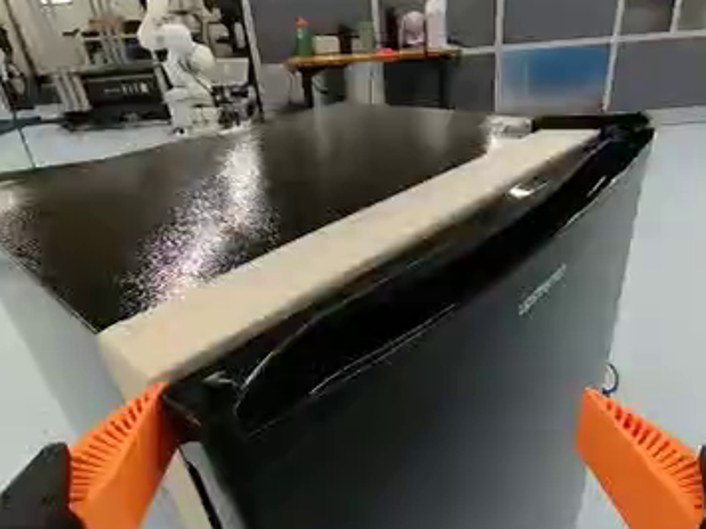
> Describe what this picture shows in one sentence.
Two orange ribbed gripper fingers are in front of a small dark fridge with a shiny black top, with a white robot arm and a table holding bottles and other items in the background.
> Which of these two is further from the camera: pixel (305,207), the pale strip at pixel (335,265)?
pixel (305,207)
> Depth to pixel (370,269), please.
about 0.238 m
> Does the spot at pixel (416,450) fall at a range of less than 0.61 m from the camera?
yes
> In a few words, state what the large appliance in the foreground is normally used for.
Keeping food and drinks cold
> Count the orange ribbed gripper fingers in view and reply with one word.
Two
